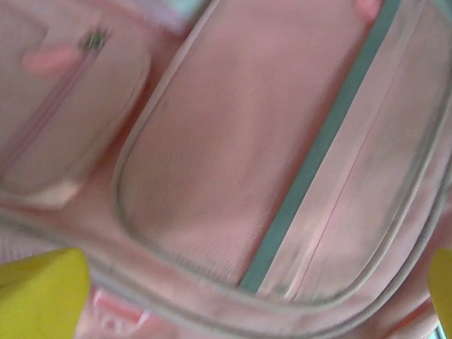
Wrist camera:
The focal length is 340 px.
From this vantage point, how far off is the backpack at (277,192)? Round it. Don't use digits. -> eighteen centimetres
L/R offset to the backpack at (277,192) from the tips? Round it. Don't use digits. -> right one centimetre
